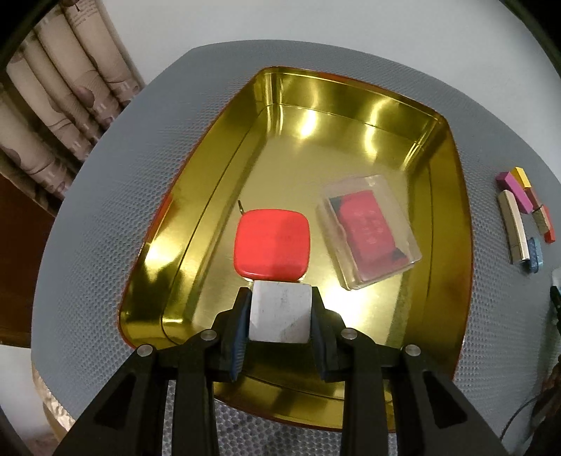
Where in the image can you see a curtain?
(53,105)

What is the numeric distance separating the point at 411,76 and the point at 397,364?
0.386 meters

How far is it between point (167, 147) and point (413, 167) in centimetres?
25.4

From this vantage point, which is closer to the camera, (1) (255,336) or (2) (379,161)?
(1) (255,336)

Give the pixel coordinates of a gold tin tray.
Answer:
(452,210)

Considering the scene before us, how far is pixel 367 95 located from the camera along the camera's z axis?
0.495 ft

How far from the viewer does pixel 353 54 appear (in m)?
0.253

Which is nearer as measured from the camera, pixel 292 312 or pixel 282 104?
pixel 292 312

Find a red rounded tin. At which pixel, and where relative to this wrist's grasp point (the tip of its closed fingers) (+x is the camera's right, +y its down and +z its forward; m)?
(272, 244), offset (-0.003, -0.029, -0.012)

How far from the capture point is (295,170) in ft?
0.582

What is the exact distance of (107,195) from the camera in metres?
0.187

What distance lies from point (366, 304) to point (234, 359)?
106 millimetres

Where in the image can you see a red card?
(368, 232)

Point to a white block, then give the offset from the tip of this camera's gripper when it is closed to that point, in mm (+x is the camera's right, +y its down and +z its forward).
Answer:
(279,312), offset (1, 4, -29)

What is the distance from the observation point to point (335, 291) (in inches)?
5.71

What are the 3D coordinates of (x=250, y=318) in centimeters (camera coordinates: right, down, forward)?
(-1.4, 4.2, 10.0)

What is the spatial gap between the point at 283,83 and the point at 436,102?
0.780ft

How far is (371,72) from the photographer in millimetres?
231

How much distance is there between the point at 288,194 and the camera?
0.170 m

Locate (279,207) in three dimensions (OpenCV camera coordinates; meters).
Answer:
(0.001, -0.019, 0.167)

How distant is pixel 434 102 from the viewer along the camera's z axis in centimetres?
21.0

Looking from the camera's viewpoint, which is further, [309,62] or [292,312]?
[309,62]
